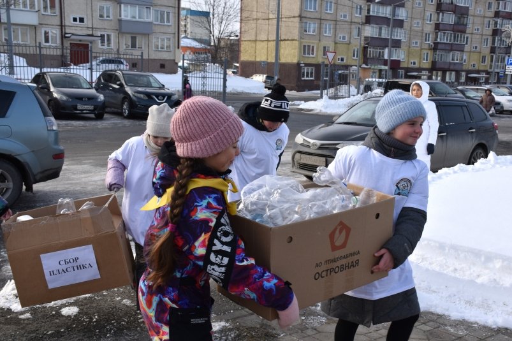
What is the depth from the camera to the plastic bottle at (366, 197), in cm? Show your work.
Opposite edges: (357, 197), (376, 197)
Actual span across the line of sight: about 9.5 cm
Span in the image = 376 - 357 = 19 px
Focal length: about 500 px
Depth = focal length * actual span / span in the image = 500 * 9.5 / 19 = 250.0 cm
